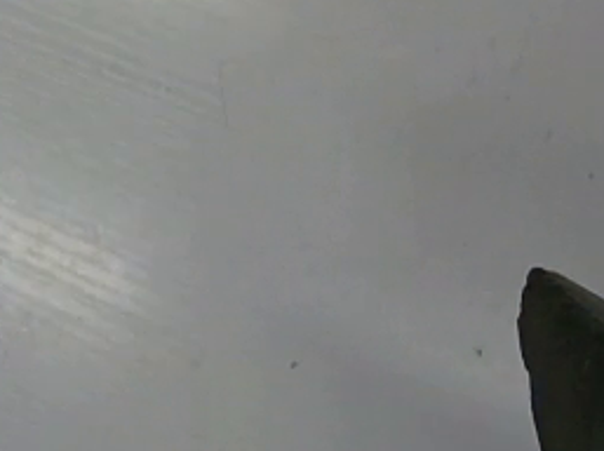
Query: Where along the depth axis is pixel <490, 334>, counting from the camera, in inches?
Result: about 11.4 in
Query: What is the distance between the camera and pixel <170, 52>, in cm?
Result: about 29.3 cm
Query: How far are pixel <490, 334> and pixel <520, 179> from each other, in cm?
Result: about 4.9 cm
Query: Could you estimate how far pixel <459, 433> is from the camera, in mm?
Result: about 295 mm
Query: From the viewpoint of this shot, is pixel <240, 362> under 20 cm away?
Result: no
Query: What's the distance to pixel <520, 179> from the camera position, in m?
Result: about 0.285 m
